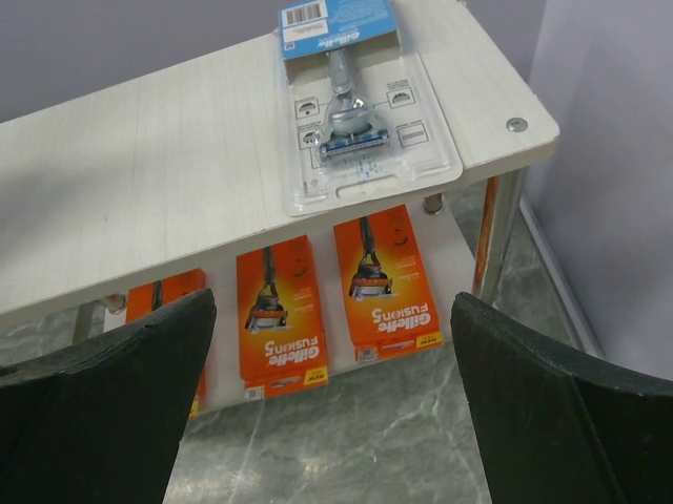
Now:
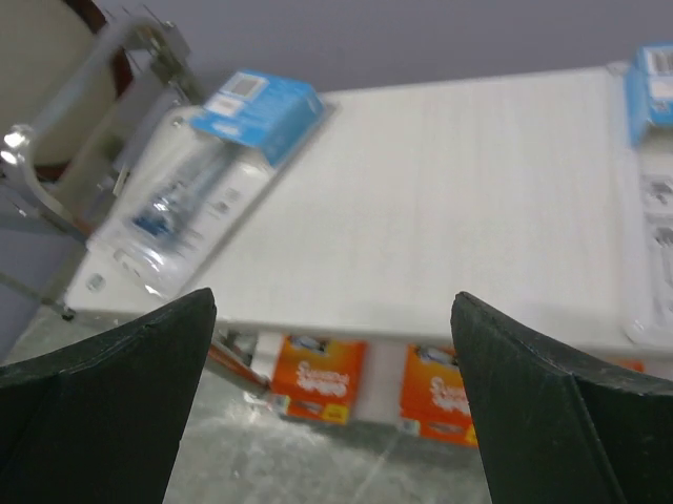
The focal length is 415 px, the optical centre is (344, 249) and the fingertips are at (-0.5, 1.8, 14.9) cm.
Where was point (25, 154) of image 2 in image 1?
out of view
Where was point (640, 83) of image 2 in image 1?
[280, 35]
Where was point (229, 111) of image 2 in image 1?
out of view
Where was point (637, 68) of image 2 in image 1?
[279, 25]
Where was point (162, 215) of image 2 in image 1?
out of view
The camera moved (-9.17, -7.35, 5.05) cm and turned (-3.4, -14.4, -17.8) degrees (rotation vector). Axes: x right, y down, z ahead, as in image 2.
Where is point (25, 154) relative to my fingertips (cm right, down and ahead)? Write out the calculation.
Match in image 1: out of view, so can't triangulate
Depth by eye ≈ 28.3 cm
Right of the camera ≈ -22.1 cm
Down from the camera ≈ -6.6 cm
From the fingertips = (right, down, depth) − fingertips = (-22.1, -6.6, 28.3) − (-0.5, 1.8, 14.9) = (-21.6, -8.4, 13.4) cm
If I closed now, would that point be between the fingertips? no
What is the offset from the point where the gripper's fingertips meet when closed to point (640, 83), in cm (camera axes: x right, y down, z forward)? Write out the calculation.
Match in image 1: (280, 35)
Lens distortion: small
Without the rotation = (280, 35) rotated by (3.4, 14.4, 17.8) degrees = (459, 7)
Shift in x = 459 − 640 = -181 px
Pixels from centre = 459 − 344 = 115 px
Depth = (focal length × move right − pixels from centre × move ahead) / shift = (415 × (-9.17) − 115 × 5.05) / (-181) = (-3805.55 − 580.75) / (-181) = -4386.3 / (-181) = 24.2 cm
Right of the camera ≈ 17.5 cm
Down from the camera ≈ -9.9 cm
From the fingertips = (right, down, depth) − fingertips = (17.5, -9.9, 24.2) − (-0.5, 1.8, 14.9) = (18.0, -11.7, 9.3) cm
If I closed now, would that point be between the fingertips? no
